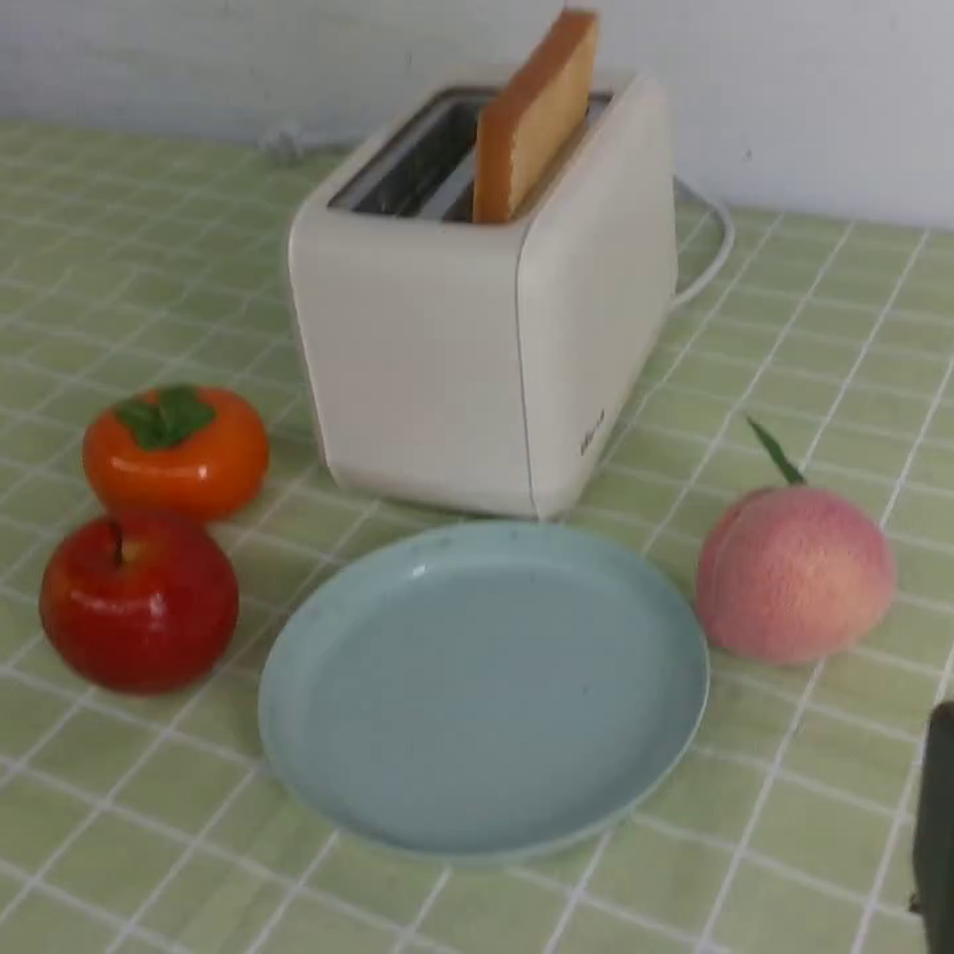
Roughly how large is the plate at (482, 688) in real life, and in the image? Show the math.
Actual span ≈ 19.0 cm
Opposite edges: (258, 698), (708, 679)
Span in the image = √((708 − 258)² + (698 − 679)²) = 450 px
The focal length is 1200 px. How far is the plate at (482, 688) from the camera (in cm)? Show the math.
Distance from the camera = focal length × actual span ÷ span in the image = 1200 × 19.0 ÷ 450 = 50.7 cm
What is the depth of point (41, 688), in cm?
56.4
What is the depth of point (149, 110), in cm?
104.3
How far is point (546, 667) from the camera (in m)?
0.53
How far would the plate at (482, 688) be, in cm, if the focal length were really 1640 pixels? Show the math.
Distance from the camera = focal length × actual span ÷ span in the image = 1640 × 19.0 ÷ 450 = 69.2 cm
